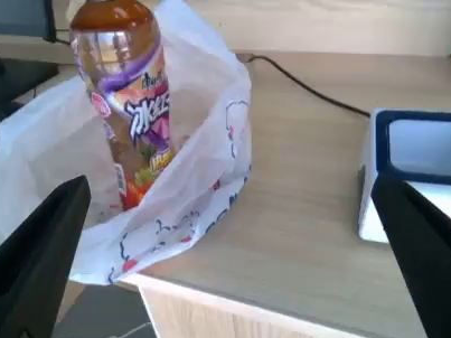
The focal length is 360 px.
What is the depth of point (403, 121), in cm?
32.0
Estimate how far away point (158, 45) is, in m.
0.25
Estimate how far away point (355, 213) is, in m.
0.34
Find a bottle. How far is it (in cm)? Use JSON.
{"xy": [116, 46], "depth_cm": 22.7}
